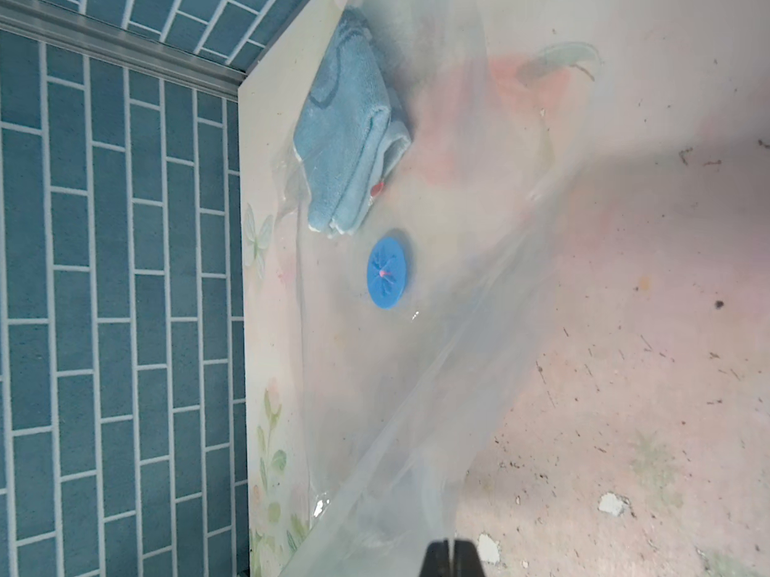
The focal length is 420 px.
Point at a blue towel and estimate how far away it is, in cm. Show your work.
Pixel: (352, 140)
Edges: (315, 230), (380, 66)
Apparent size = sqrt((380 - 315)**2 + (230 - 66)**2) = 176 px
Actual size ~ 15.7 cm
Distance from the camera = focal length * actual size / apparent size = 420 * 15.7 / 176 = 37.5 cm
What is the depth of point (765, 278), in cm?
16.6
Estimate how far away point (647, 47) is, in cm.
19.7
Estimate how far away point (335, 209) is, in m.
0.384
